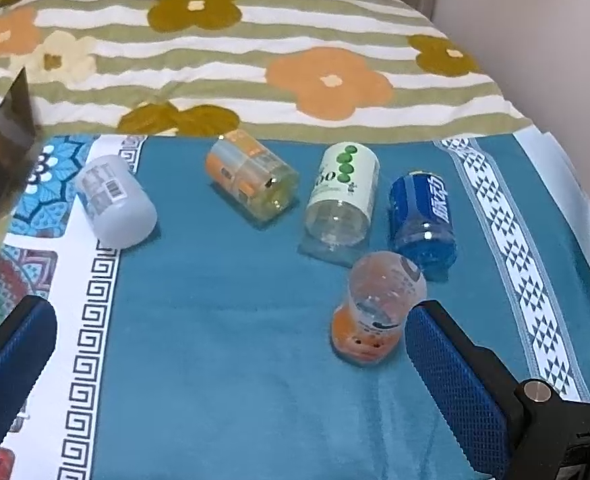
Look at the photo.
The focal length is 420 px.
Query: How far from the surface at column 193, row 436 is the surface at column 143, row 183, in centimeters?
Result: About 26.6 centimeters.
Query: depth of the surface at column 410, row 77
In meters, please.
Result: It's roughly 0.935 meters from the lens.
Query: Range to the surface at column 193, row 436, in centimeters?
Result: 28.7 centimeters.
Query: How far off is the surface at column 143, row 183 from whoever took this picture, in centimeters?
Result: 42.1 centimeters from the camera.
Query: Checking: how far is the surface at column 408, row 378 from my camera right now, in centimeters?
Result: 33.9 centimeters from the camera.
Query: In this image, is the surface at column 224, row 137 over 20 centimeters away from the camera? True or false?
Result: True.
